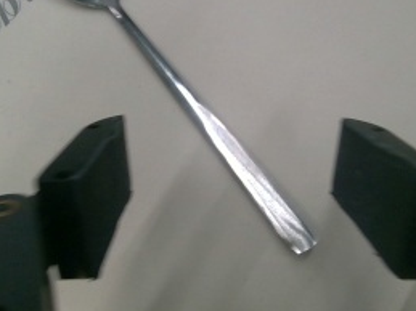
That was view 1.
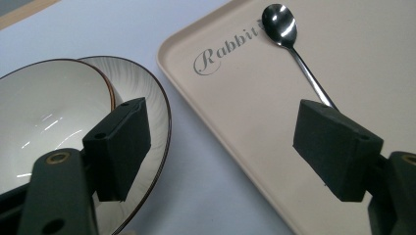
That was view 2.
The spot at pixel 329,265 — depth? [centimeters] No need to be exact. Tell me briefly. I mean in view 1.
Close to 12 centimetres.

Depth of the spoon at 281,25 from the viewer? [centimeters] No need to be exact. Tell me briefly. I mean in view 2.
22 centimetres, roughly.

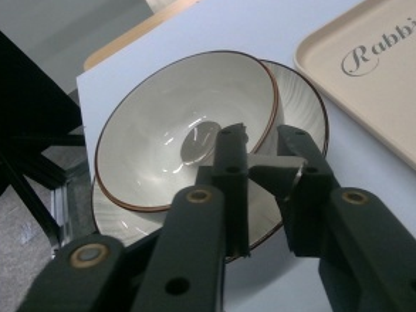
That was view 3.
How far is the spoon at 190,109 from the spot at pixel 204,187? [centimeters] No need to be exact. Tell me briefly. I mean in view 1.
Best guess: 3 centimetres.

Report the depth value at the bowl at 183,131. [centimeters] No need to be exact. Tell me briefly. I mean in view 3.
I'd estimate 23 centimetres.

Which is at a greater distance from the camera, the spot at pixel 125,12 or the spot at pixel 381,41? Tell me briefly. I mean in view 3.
The farther one is the spot at pixel 125,12.

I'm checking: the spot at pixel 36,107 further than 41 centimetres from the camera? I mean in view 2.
no

